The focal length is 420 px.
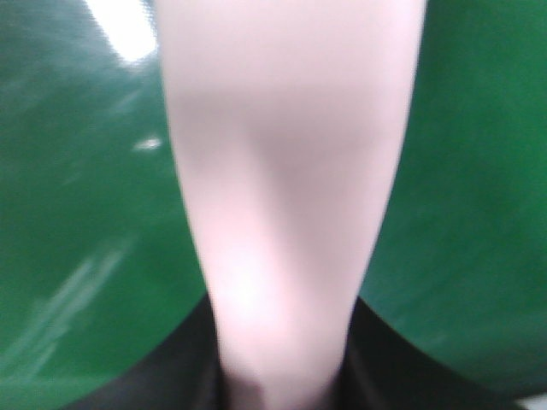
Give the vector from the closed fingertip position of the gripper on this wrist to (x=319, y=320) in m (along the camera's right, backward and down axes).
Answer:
(0.009, 0.034, -0.003)

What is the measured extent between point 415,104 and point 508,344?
4.81 inches

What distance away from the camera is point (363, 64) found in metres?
0.068

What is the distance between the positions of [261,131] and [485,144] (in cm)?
12.5

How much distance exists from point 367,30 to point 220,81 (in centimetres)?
2.5

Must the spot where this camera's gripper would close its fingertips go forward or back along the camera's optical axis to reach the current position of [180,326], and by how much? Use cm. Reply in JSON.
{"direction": "back", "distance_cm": 3.1}

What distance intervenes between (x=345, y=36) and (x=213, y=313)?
0.199ft

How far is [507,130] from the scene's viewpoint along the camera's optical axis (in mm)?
162

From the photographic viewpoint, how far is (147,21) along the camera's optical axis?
0.476ft

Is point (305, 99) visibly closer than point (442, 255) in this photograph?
Yes

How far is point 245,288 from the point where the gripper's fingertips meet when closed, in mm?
25

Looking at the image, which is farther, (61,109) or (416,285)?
(416,285)

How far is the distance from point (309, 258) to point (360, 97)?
1.21 inches

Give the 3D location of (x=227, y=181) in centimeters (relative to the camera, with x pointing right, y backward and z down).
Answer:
(-0.8, -7.6, -0.2)

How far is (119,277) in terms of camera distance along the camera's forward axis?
0.183 m

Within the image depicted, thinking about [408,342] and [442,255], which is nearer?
[408,342]

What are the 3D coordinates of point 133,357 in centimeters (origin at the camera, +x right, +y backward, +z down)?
(-6.4, -19.7, 7.8)

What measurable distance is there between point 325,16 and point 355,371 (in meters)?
0.055

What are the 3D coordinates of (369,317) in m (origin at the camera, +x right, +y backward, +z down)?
(0.021, -0.094, 0.028)

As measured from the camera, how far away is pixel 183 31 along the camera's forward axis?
6.9cm

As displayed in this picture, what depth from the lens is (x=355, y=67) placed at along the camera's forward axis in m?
0.068

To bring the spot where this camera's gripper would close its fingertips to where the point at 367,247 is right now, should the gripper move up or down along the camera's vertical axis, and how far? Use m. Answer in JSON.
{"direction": "up", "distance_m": 0.019}

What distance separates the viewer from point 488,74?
15.4 cm

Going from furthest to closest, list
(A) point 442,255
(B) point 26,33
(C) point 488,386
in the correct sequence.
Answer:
(C) point 488,386, (A) point 442,255, (B) point 26,33

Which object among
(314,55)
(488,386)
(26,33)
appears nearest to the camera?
(314,55)

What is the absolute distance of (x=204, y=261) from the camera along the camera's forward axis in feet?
0.273

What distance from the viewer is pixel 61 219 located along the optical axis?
6.79 inches
